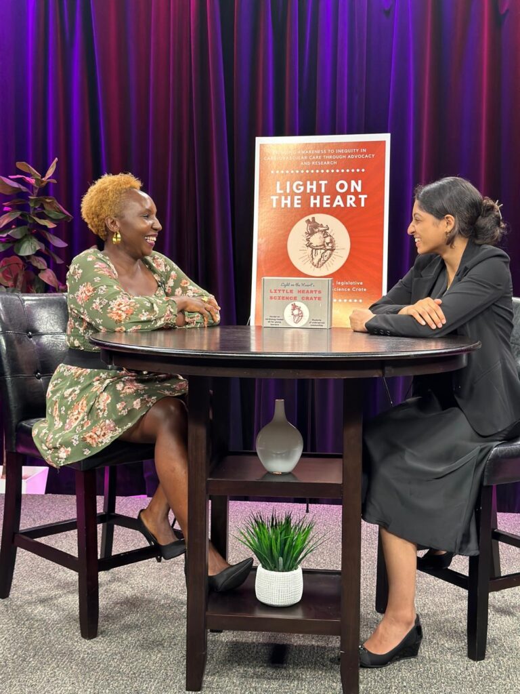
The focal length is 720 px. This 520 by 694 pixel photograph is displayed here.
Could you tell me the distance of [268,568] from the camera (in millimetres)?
1958

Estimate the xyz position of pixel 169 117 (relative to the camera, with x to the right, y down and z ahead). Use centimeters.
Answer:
(-48, -121, 382)

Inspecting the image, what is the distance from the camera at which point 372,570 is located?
280 centimetres

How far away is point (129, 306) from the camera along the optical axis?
2234mm

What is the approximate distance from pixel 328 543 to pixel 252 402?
1.00 m

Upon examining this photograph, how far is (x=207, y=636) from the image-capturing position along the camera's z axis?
6.92ft

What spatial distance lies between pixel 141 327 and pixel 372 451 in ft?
2.61

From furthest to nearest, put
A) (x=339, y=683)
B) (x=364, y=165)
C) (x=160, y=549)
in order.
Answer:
1. (x=364, y=165)
2. (x=160, y=549)
3. (x=339, y=683)

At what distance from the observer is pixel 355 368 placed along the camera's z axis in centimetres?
166

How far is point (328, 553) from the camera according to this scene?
300 centimetres

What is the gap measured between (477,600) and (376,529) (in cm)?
127

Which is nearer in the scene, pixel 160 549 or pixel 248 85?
pixel 160 549

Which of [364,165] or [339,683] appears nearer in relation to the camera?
[339,683]

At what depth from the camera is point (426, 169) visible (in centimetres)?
364

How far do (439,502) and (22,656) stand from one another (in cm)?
126

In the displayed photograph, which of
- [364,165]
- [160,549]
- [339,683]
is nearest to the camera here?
[339,683]

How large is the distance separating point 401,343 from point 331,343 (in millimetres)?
181

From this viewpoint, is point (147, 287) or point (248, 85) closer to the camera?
point (147, 287)

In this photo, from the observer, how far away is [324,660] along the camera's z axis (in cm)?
205

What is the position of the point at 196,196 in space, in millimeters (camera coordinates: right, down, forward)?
(-340, -796, 3838)

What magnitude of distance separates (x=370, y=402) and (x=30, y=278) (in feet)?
6.14

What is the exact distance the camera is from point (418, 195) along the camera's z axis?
2.34m

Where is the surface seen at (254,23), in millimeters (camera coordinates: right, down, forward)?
(-26, -1664, 3721)
